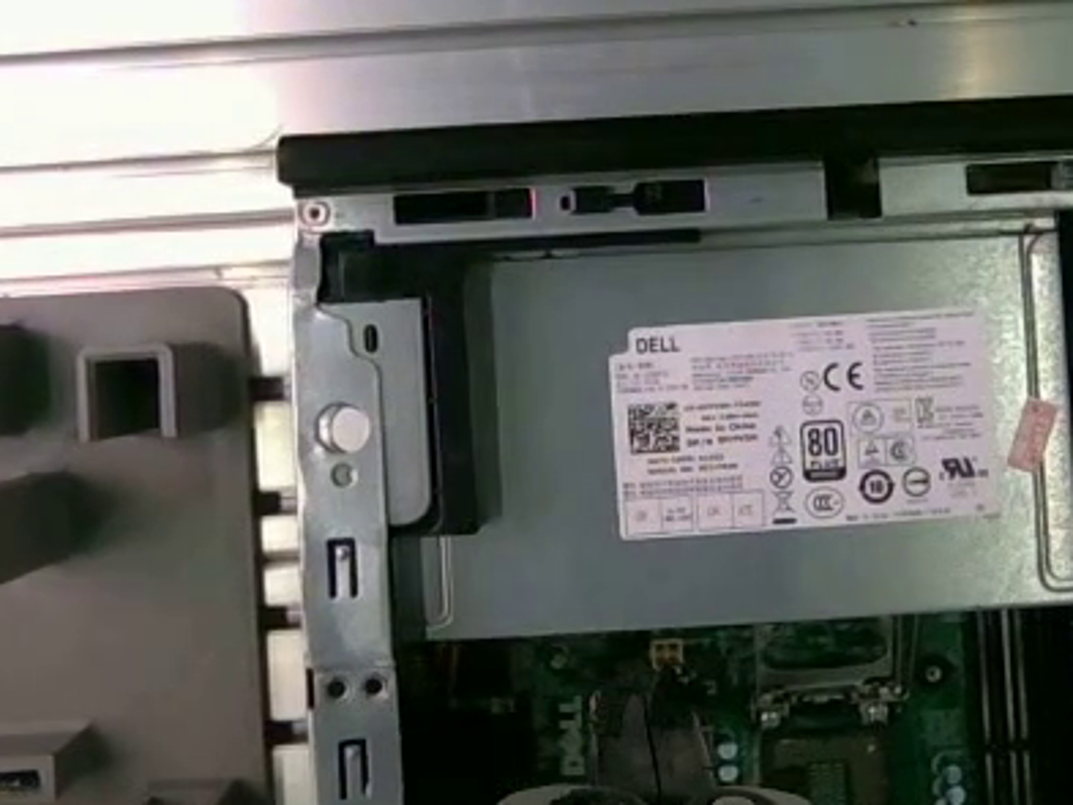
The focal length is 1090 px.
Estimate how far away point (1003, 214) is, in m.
0.214
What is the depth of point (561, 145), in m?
0.209
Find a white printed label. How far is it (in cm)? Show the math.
Pixel: (754, 427)
Edge pixels: (616, 435), (989, 412)
Size in pixels = √((989 − 616)² + (435 − 412)²) = 374 px
Physical size ≈ 7.6 cm
Depth = focal length × physical size ÷ size in pixels = 1090 × 7.6 ÷ 374 = 22.1 cm
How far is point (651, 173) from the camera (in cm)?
21.1
